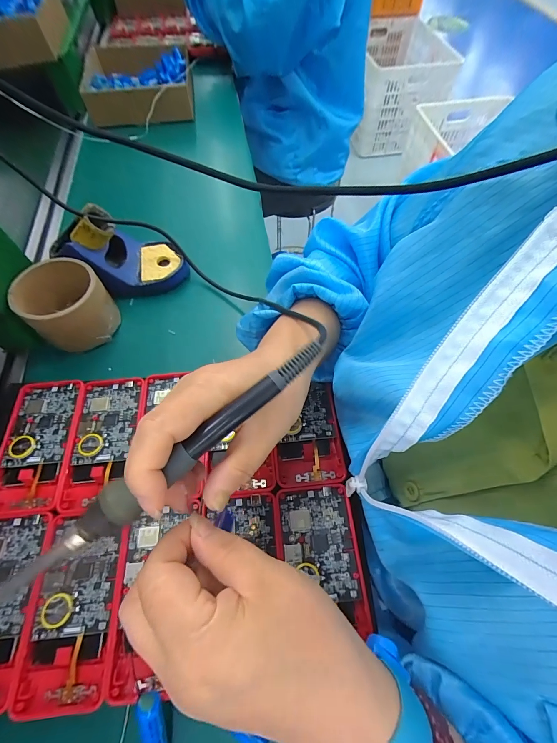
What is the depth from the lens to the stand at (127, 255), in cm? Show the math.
Edges: (73, 221), (175, 288)
Real span across the view ≈ 14.9 cm
Span in pixels = √((175 - 73)² + (288 - 221)²) = 122 px
Focal length ≈ 310 px
Distance = focal length · real span / span in pixels = 310 · 14.9 / 122 = 37.9 cm
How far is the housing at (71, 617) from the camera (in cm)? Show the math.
Edges: (93, 544), (57, 717)
Real span across the view ≈ 13.5 cm
Span in pixels = √((93 - 57)² + (717 - 544)²) = 177 px
Distance = focal length · real span / span in pixels = 310 · 13.5 / 177 = 23.6 cm
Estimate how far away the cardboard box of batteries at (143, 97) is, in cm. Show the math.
Edges: (80, 86), (193, 86)
Real span across the view ≈ 23.3 cm
Span in pixels = 193 - 80 = 113 px
Distance = focal length · real span / span in pixels = 310 · 23.3 / 113 = 63.9 cm
